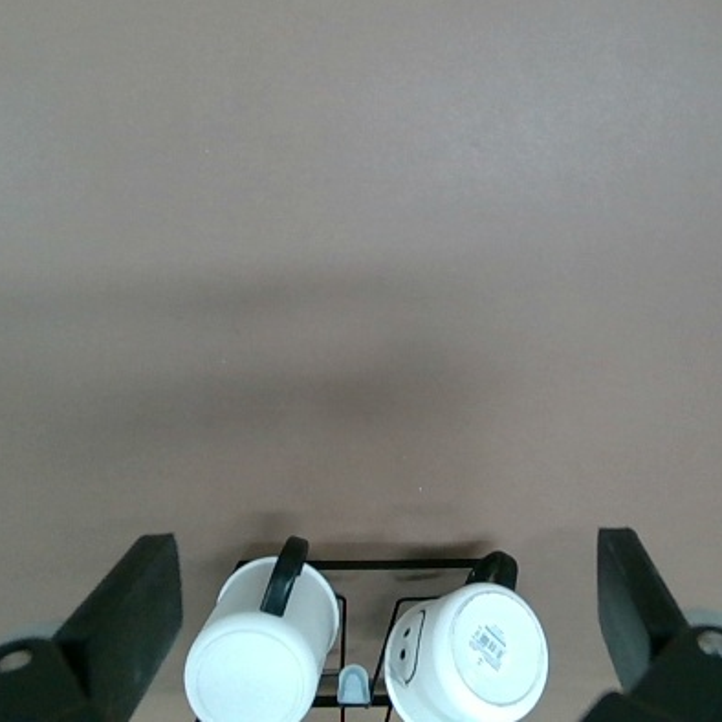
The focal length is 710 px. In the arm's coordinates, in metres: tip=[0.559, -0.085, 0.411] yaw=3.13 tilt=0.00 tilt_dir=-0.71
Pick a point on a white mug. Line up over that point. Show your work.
White mug: at (466, 649)
Where the gripper would land: (420, 300)
Offset right in the picture ≈ 0.028 m
Offset up in the picture ≈ -0.208 m
Picture right, in the arm's axes = (cos(yaw), sin(yaw)) = (cos(3.13), sin(3.13)) = (-1.000, 0.012)
Picture up, in the arm's axes = (-sin(yaw), cos(yaw)) = (-0.012, -1.000)
Move = offset right * picture right + offset up * picture up = 0.028 * (-1.000, 0.012) + (-0.208) * (-0.012, -1.000) = (-0.026, 0.208) m
Target = tip + move = (0.559, -0.085) + (-0.026, 0.208) = (0.533, 0.123) m
Distance to move = sqrt((-0.026)^2 + 0.208^2) = 0.210 m
Lined up before moving (within 0.02 m)? 0.210 >= 0.02, so no
